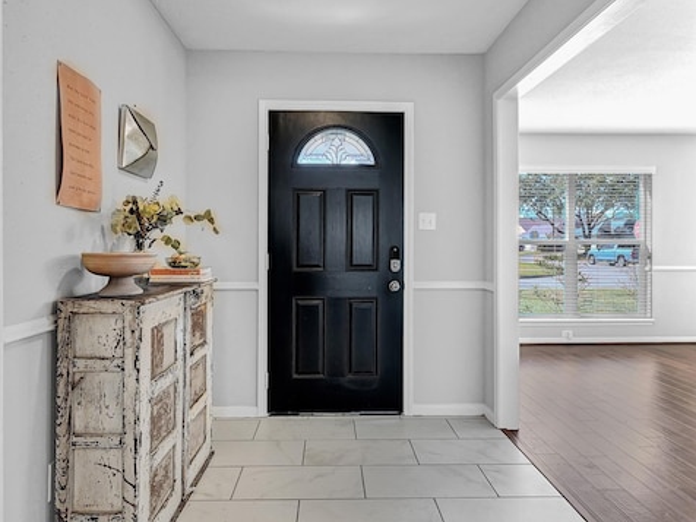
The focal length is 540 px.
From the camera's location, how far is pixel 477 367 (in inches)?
147

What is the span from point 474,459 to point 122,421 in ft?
6.19

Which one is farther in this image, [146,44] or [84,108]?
[146,44]

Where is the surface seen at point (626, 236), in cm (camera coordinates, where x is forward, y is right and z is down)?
(638, 329, -30)

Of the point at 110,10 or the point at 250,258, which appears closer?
the point at 110,10

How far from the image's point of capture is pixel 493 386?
3513 mm

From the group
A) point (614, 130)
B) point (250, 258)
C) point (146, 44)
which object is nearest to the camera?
point (146, 44)

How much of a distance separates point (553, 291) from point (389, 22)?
4.29 meters

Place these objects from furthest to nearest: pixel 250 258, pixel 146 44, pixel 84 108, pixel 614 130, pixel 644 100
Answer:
1. pixel 614 130
2. pixel 644 100
3. pixel 250 258
4. pixel 146 44
5. pixel 84 108

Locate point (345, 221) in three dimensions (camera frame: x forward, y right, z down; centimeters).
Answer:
(362, -1, -27)

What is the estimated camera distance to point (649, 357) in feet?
18.5

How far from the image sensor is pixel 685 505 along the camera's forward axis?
2.39 metres

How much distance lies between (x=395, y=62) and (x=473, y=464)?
101 inches

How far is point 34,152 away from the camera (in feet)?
5.68

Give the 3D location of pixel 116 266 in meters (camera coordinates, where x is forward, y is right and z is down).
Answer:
(1.98, -0.85, 0.02)

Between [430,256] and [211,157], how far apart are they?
5.34ft

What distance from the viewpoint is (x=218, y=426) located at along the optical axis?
3.46m

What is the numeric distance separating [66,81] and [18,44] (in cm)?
29

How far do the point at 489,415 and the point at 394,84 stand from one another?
2.32m

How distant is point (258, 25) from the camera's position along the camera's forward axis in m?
3.21

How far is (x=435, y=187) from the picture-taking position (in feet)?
12.0

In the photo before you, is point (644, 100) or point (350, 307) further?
point (644, 100)

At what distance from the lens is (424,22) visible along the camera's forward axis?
124 inches
